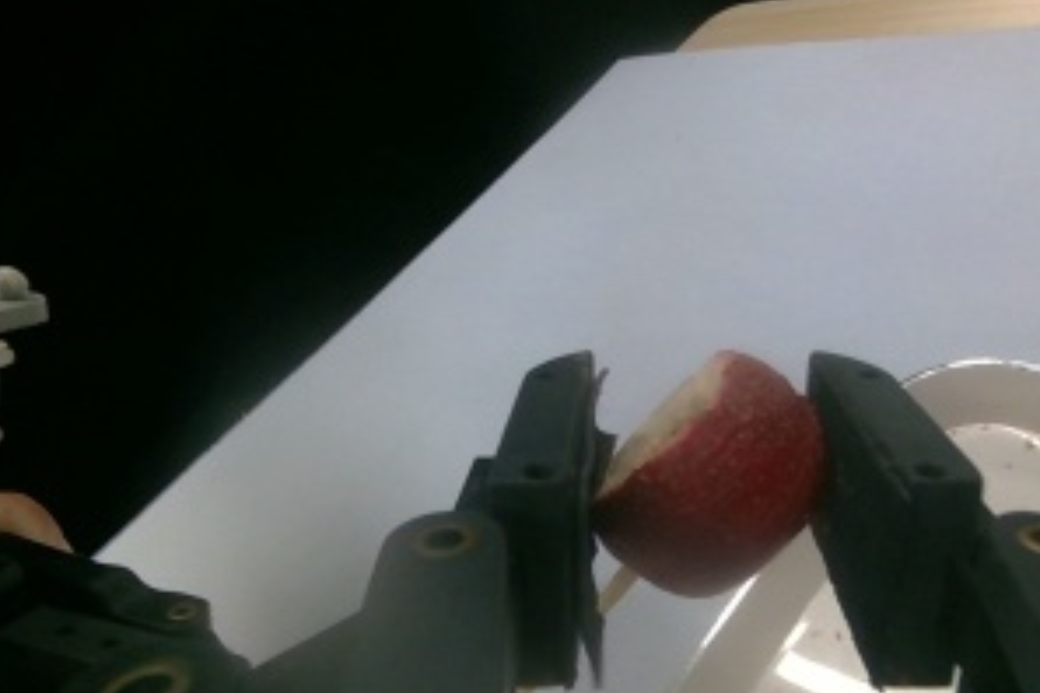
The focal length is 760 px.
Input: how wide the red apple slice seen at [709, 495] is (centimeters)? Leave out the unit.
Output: 2.9
